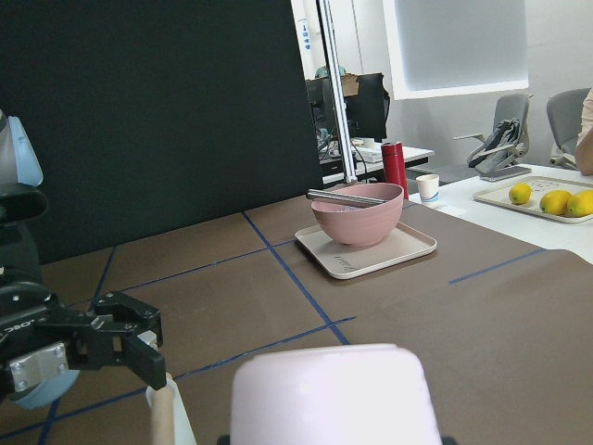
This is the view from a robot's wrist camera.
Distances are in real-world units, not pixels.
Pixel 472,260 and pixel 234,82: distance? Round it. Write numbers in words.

eighty-eight centimetres

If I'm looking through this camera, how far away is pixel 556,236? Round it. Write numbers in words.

one hundred centimetres

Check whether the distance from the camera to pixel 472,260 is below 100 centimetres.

yes

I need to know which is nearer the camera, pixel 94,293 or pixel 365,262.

pixel 365,262

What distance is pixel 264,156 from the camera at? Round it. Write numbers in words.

one hundred thirty-seven centimetres

